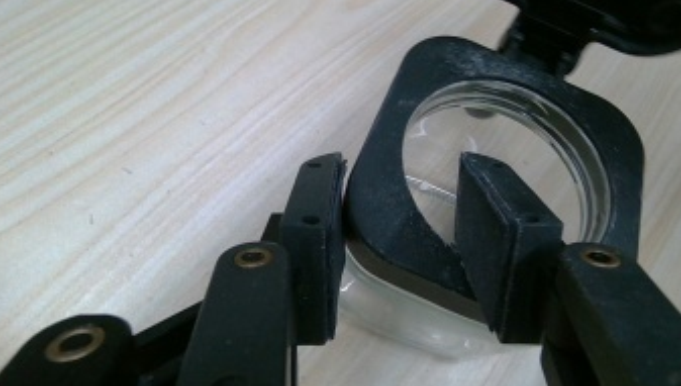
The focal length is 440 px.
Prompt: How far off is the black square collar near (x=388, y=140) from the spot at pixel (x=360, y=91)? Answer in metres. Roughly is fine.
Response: 0.13

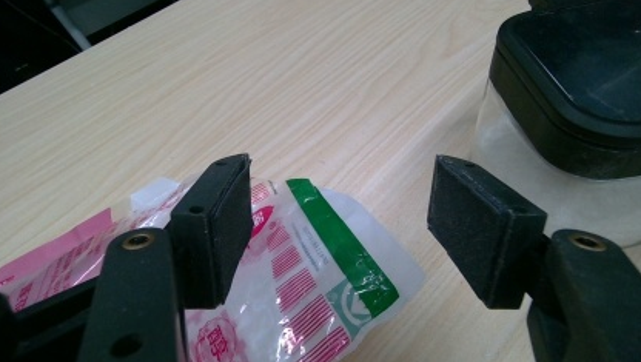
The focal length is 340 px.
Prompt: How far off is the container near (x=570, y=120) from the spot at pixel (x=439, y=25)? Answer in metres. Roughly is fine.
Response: 0.24

